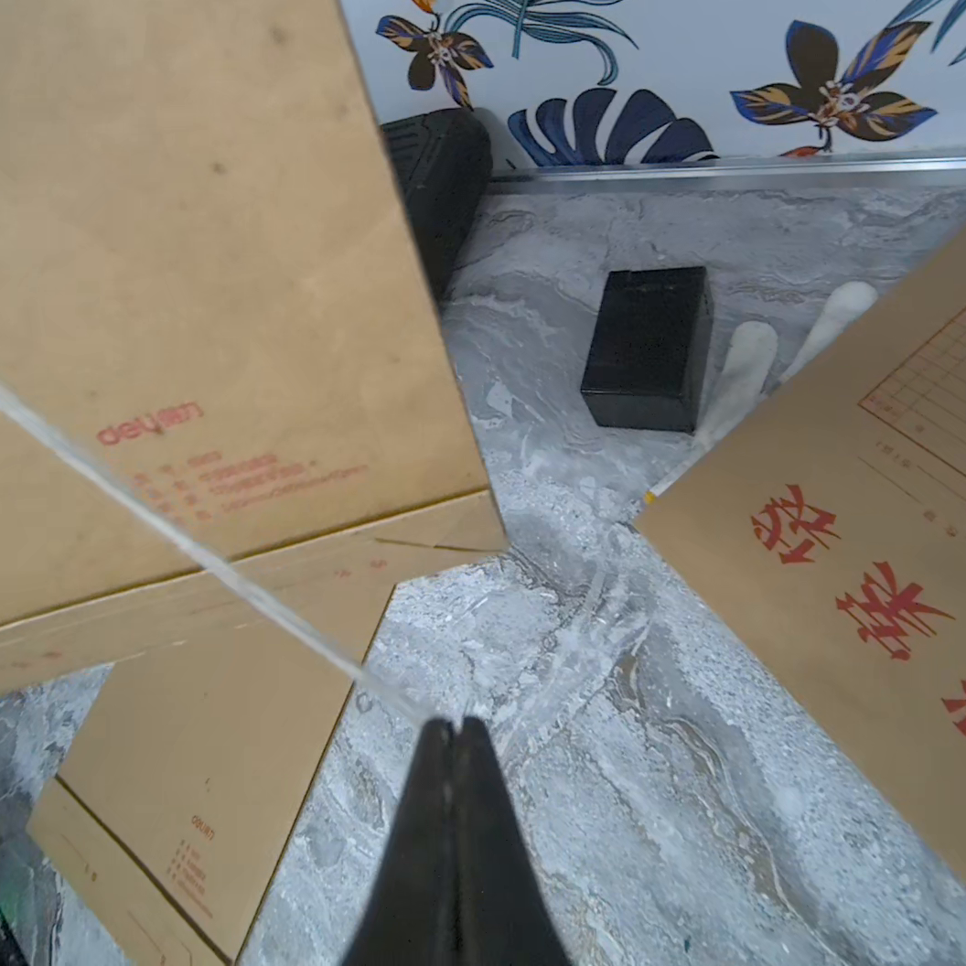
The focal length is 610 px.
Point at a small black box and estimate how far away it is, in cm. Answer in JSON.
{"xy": [653, 323], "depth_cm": 42.2}
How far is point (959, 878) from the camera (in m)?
0.260
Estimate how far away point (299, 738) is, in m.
0.427
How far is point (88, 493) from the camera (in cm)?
15.4
